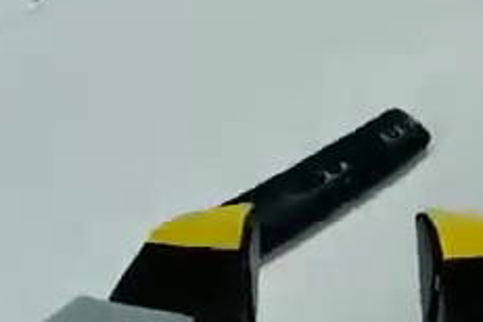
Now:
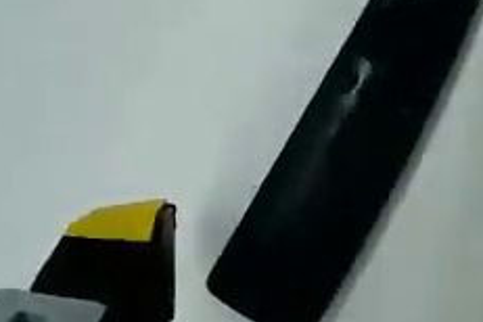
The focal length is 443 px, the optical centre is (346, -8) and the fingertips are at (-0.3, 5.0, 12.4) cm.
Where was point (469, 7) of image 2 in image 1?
[407, 155]
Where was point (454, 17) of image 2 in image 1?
[399, 151]
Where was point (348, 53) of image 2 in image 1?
[319, 159]
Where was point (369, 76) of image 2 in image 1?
[338, 176]
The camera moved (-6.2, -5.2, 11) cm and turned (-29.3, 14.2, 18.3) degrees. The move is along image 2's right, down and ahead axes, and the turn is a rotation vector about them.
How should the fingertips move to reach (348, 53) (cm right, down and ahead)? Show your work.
In image 1: (319, 159)
Lens distortion: too large to triangulate
Depth by eye ≈ 14.9 cm
Right of the camera = (x - centre x) × depth / focal length = (348 - 346) × 14.9 / 443 = 0.1 cm
Down from the camera = (y - centre y) × depth / focal length = (53 - (-8)) × 14.9 / 443 = 2.1 cm
From the fingertips = (right, down, depth) - fingertips = (0.1, 2.1, 14.9) - (-0.3, 5.0, 12.4) = (0.4, -2.9, 2.5) cm
Between the fingers? no
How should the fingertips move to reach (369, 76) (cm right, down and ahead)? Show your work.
In image 1: (338, 176)
Lens distortion: too large to triangulate
Depth by eye ≈ 14.3 cm
Right of the camera = (x - centre x) × depth / focal length = (369 - 346) × 14.3 / 443 = 0.7 cm
Down from the camera = (y - centre y) × depth / focal length = (76 - (-8)) × 14.3 / 443 = 2.7 cm
From the fingertips = (right, down, depth) - fingertips = (0.7, 2.7, 14.3) - (-0.3, 5.0, 12.4) = (1.0, -2.3, 1.9) cm
Between the fingers? no
